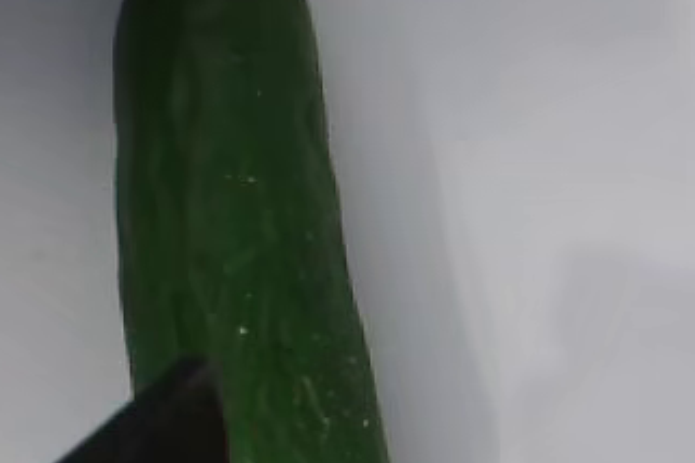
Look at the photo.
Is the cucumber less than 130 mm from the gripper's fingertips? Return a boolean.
True

